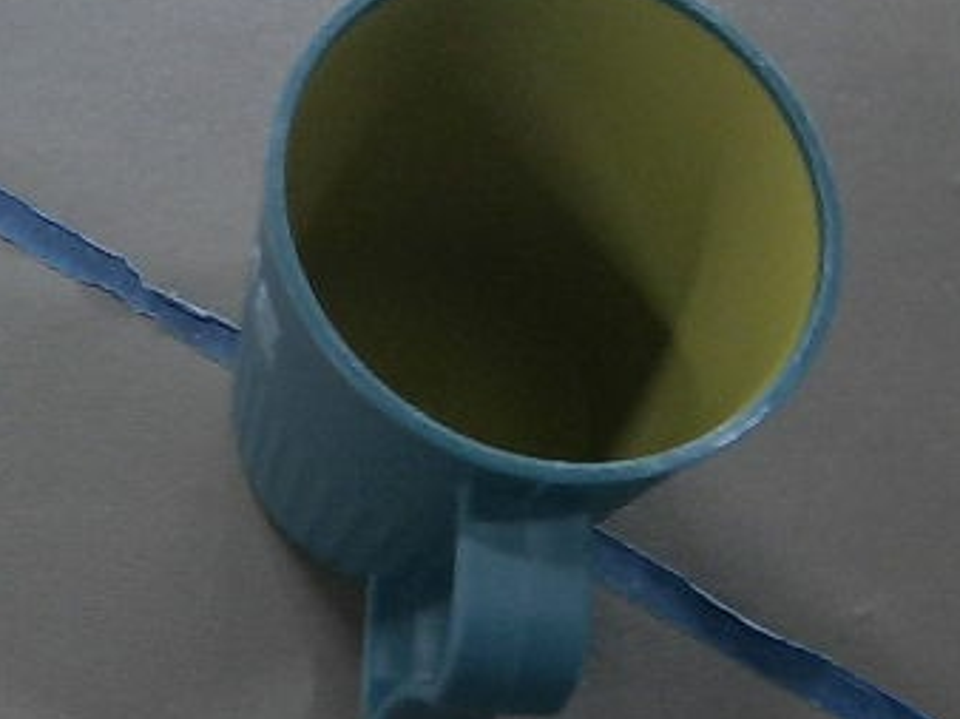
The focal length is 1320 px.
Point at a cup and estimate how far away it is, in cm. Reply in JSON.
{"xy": [546, 248], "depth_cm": 26.0}
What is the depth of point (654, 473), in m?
0.167
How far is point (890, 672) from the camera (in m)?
0.263
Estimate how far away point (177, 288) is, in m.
0.271
